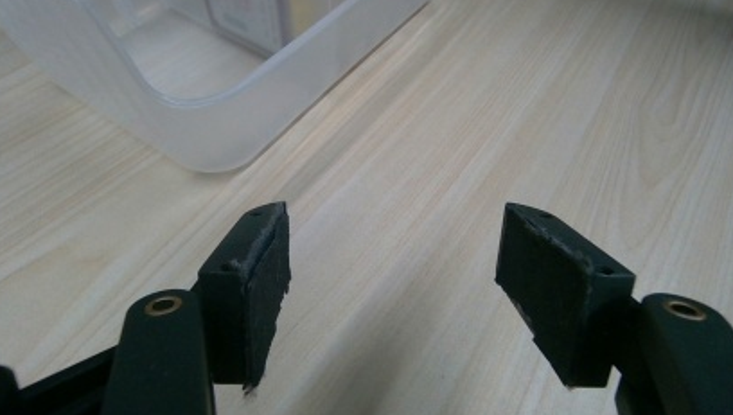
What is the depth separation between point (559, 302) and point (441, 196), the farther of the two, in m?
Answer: Measured from the camera, point (441, 196) sits behind point (559, 302) by 0.102 m.
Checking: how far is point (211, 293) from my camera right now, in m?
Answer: From the viewpoint of this photo, point (211, 293) is 0.067 m away.
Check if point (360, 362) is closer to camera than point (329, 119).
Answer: yes
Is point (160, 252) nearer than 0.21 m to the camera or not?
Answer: yes
